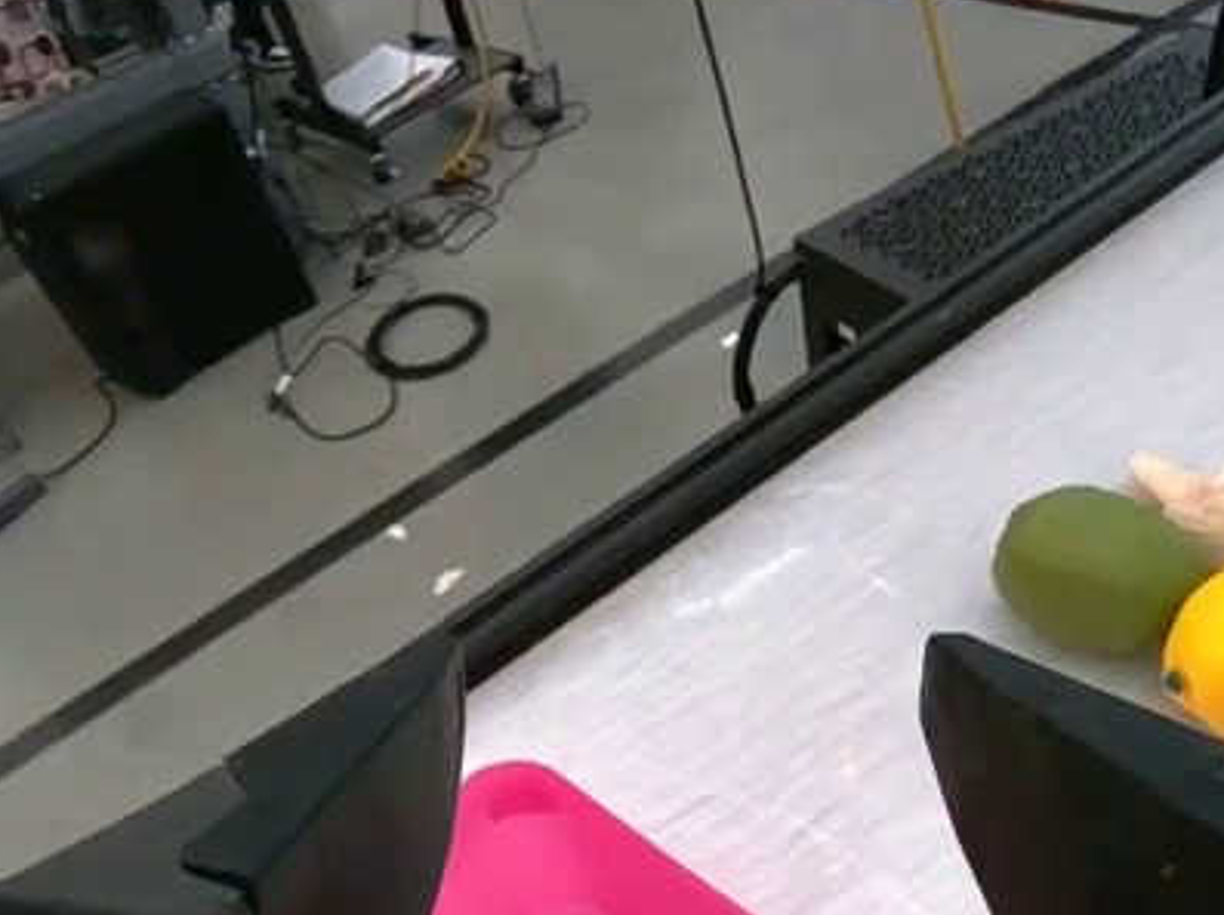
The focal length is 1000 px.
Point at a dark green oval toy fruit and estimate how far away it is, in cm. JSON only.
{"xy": [1096, 568], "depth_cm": 29.4}
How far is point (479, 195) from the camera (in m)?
2.52
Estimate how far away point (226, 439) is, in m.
2.02
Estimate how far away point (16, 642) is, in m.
1.73
